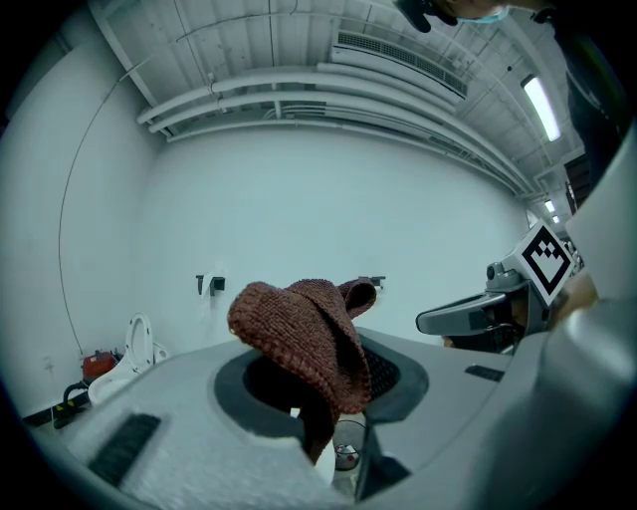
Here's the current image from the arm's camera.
In this image, the depth of the spot at <267, 214> is roughly 1066 millimeters.
In this image, the depth of the spot at <195, 186> is roughly 1042 millimeters.
In this image, the depth of the spot at <255, 212> is roughly 1060 millimeters.
In this image, the depth of the spot at <210, 332> is roughly 897 millimeters.
In this image, the depth of the spot at <239, 131> is roughly 1154 millimeters.
